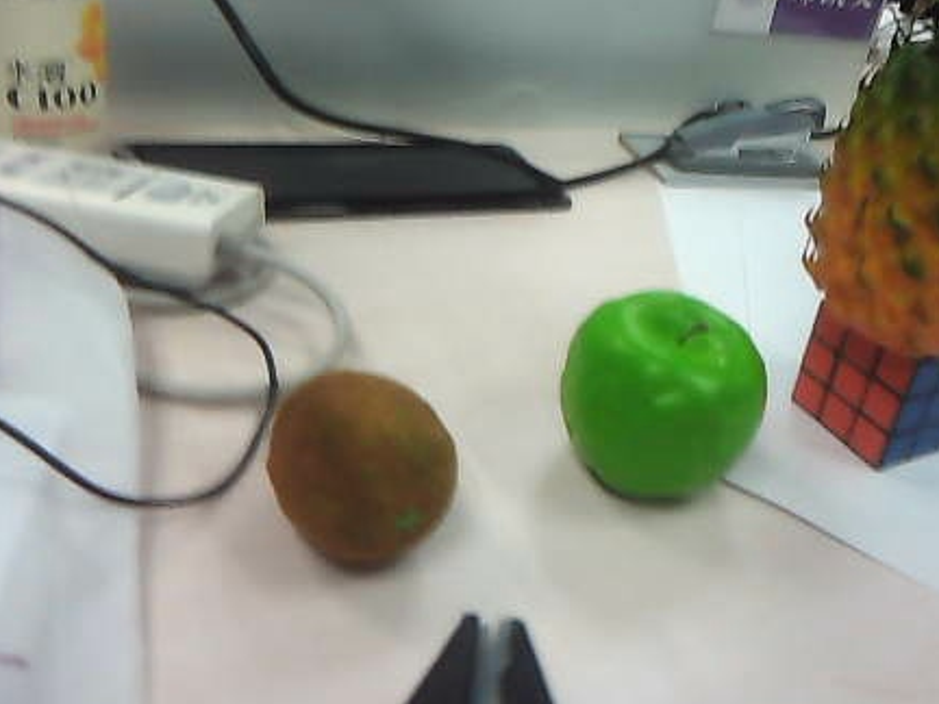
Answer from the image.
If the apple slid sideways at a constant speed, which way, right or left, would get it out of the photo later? Left
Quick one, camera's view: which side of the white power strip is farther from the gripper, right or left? Left
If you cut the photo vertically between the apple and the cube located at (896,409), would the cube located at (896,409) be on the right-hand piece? Yes
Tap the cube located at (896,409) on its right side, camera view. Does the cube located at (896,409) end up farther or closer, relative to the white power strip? Closer
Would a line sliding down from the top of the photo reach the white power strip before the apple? Yes
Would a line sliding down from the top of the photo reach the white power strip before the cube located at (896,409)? Yes
